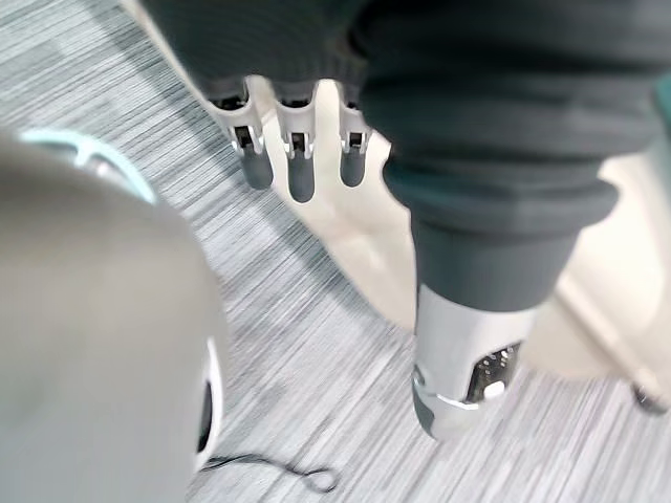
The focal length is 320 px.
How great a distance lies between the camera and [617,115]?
4.3cm

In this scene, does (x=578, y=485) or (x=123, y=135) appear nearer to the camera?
(x=123, y=135)

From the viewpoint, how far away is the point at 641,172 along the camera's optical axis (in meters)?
0.215

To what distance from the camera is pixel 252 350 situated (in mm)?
539

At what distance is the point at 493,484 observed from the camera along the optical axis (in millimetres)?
705

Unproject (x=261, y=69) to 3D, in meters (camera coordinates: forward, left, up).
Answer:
(0.068, 0.017, 0.040)

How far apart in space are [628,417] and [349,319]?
0.769 m

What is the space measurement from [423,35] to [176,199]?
551 millimetres

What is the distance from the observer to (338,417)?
604mm

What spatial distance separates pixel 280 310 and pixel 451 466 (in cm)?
53.1

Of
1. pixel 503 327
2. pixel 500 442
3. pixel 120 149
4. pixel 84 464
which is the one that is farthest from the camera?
pixel 500 442

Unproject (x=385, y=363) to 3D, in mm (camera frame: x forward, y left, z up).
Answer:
(661, -87, -216)

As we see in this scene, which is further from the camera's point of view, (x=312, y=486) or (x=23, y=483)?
(x=312, y=486)

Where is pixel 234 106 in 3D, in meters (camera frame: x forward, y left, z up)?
(0.113, 0.039, 0.054)

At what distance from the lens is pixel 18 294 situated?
0.165 metres

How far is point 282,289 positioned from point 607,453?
0.880m

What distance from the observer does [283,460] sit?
55.3cm

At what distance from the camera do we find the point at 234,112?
11.6 cm

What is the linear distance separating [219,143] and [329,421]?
0.540 meters

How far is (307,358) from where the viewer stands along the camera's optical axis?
58.4 centimetres

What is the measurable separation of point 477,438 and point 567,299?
601mm

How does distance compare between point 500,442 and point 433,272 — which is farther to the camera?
point 500,442

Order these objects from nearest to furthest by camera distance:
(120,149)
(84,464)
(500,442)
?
(84,464)
(120,149)
(500,442)
